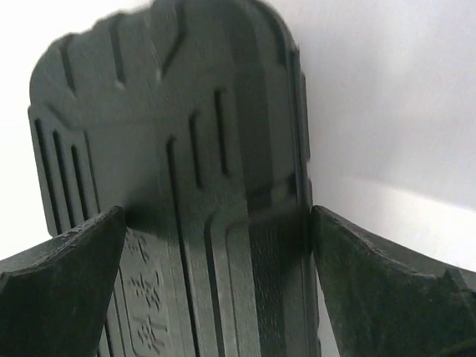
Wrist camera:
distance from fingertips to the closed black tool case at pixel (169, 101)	0.055 meters
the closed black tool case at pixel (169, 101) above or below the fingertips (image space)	above
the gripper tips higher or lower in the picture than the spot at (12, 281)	higher
